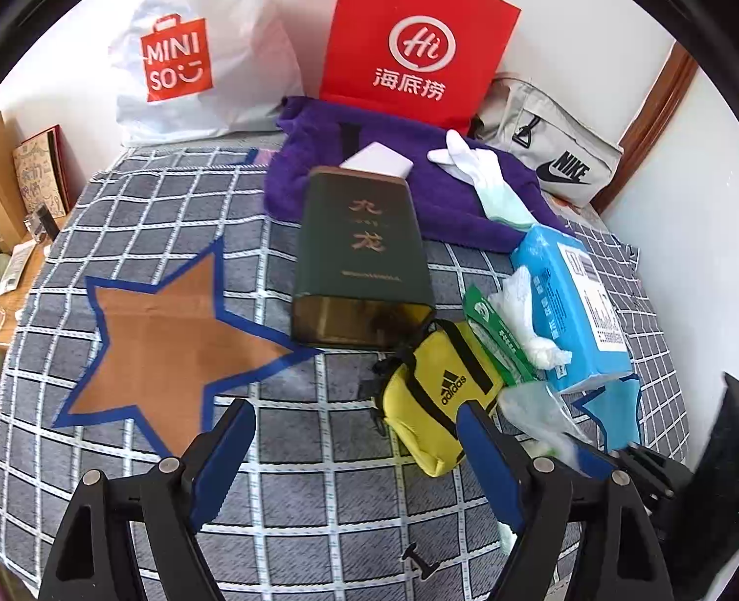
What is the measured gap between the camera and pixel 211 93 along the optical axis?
23.0cm

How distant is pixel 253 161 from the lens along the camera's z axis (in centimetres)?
28.7

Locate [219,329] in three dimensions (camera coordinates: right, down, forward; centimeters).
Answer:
(-9.9, 1.8, 18.1)

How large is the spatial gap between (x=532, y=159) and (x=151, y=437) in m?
0.578

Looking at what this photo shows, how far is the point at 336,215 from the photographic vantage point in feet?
0.588

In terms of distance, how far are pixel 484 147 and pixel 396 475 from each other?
1.453ft

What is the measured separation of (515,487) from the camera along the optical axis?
0.202 ft

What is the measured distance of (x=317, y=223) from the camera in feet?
0.567

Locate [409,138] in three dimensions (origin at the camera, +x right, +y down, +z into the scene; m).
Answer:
(0.056, -0.226, 0.373)

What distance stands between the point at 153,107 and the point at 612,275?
27.38 inches

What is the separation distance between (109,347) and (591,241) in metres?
0.646

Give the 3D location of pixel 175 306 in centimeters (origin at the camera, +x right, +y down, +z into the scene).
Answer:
(-13.5, 0.2, 18.0)

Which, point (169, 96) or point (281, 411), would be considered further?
point (169, 96)

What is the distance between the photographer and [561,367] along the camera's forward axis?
21.4 cm

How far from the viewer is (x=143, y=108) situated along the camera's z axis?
0.726 feet

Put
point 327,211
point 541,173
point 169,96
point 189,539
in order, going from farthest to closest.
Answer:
point 541,173 > point 169,96 > point 327,211 > point 189,539

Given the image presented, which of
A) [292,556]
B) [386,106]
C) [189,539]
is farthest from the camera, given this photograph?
[386,106]

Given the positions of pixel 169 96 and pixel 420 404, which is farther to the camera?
pixel 169 96

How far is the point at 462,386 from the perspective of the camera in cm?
18.8

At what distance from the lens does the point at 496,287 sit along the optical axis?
0.270 m

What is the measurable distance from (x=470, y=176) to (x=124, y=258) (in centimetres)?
36.5

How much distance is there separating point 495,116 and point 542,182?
142 millimetres

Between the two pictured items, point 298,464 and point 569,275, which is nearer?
point 298,464
